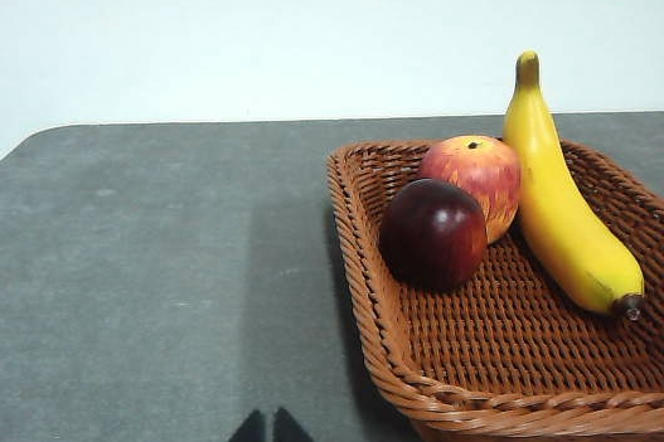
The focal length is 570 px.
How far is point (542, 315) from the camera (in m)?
0.331
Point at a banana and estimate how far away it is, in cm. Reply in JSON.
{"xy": [586, 260], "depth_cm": 31.5}
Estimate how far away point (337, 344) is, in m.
0.331
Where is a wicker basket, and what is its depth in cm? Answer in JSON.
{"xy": [508, 377], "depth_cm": 29.0}
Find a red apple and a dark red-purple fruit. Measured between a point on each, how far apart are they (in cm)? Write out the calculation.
Red apple: at (478, 163), depth: about 36.1 cm
Dark red-purple fruit: at (432, 237), depth: about 32.4 cm
Offset in the image plane: about 6.3 cm
Depth offset = 36.1 - 32.4 = 3.7 cm
Distance = sqrt(offset in the image plane^2 + depth offset^2) = sqrt(6.3^2 + 3.7^2) = 7.3 cm
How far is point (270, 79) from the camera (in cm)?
67.1
